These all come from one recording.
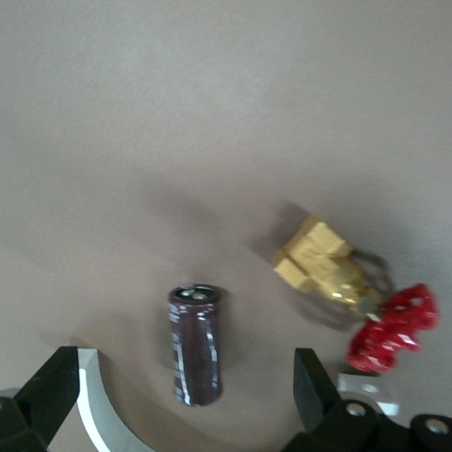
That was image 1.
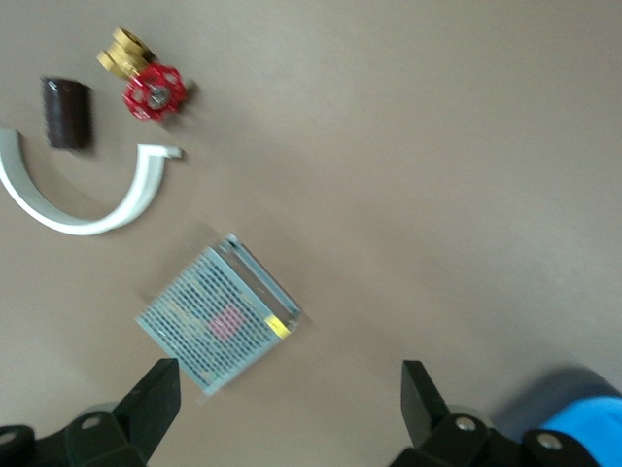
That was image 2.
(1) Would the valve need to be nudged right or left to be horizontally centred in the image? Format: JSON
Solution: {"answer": "right"}
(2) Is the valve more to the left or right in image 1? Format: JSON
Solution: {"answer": "right"}
